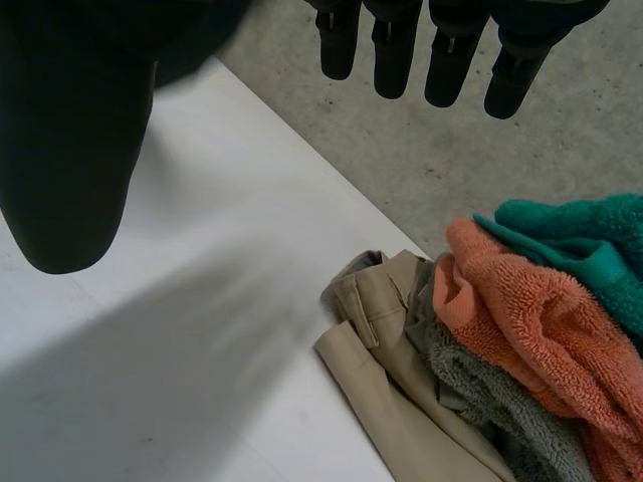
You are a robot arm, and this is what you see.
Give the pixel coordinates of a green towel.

583,236

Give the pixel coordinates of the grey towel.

482,386

